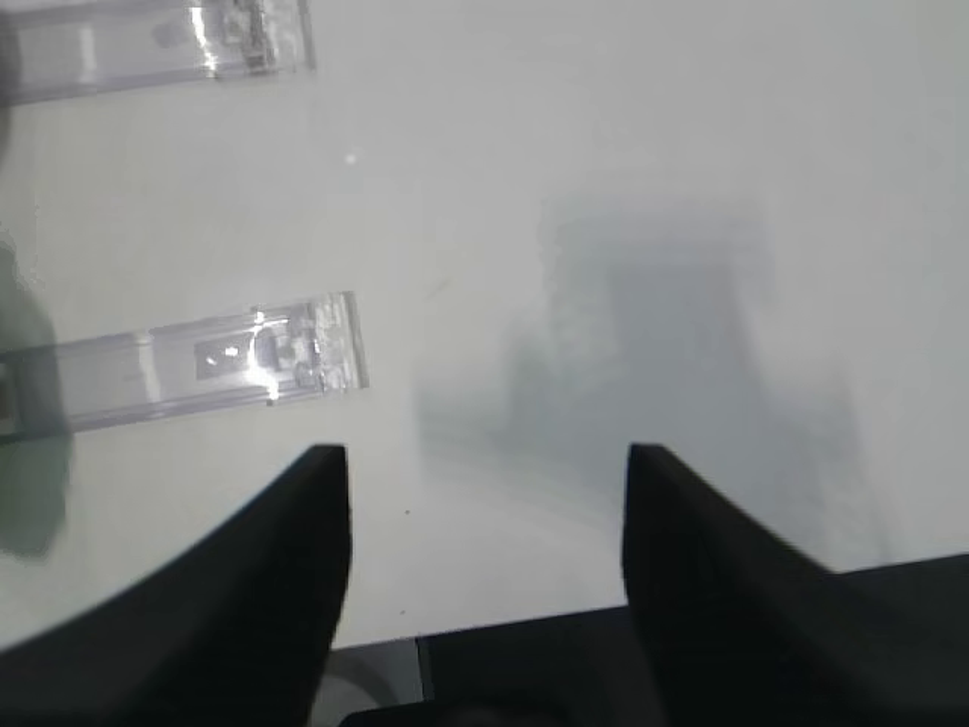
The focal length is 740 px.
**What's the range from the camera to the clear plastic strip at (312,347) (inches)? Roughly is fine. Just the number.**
11

